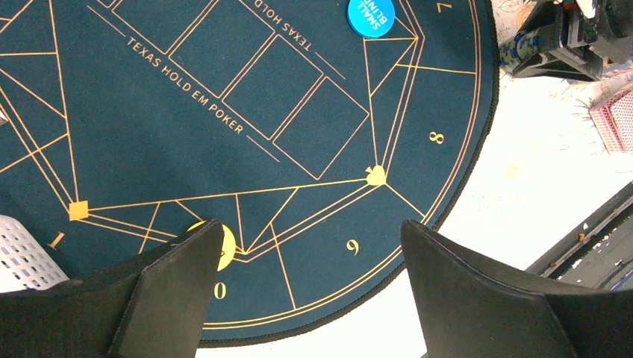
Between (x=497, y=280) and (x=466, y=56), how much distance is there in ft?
1.124

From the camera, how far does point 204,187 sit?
0.311 meters

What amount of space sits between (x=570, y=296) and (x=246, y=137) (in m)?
0.294

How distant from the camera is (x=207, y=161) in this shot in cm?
31.1

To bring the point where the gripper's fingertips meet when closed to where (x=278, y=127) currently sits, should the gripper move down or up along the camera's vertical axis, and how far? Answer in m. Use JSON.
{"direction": "up", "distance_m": 0.074}

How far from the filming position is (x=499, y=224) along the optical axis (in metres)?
0.370

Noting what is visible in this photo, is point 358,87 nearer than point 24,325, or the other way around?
point 24,325

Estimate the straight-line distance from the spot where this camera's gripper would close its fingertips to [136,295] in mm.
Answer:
84

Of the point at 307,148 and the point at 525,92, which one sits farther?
the point at 525,92

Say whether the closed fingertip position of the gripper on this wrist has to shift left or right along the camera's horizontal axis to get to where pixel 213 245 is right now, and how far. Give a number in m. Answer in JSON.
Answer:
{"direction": "left", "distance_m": 0.041}

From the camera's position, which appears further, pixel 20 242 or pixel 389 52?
pixel 389 52

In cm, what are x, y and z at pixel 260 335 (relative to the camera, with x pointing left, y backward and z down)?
(5.9, -32.4, 15.5)

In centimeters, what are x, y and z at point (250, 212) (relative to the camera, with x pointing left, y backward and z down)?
(6.7, -31.9, 3.0)

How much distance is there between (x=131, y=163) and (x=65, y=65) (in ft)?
0.344

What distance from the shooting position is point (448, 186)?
0.353 metres

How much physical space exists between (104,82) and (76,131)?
0.052m

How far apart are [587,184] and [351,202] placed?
0.302 metres

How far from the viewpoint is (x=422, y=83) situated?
0.345 m

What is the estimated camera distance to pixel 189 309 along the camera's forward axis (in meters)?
0.109

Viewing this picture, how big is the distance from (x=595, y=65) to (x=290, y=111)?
0.285 metres

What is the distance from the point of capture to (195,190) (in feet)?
1.016

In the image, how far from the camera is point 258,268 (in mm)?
322

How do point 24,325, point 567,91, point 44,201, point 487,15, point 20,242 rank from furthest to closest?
point 567,91
point 487,15
point 44,201
point 20,242
point 24,325

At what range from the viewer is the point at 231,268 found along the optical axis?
0.317 m

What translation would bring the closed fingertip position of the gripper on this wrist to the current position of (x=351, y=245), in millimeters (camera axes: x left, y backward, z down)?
(-38, -187, 47)

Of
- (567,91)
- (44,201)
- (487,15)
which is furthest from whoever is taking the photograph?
(567,91)

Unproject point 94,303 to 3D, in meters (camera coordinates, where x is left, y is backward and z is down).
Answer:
(0.044, -0.062, 0.024)
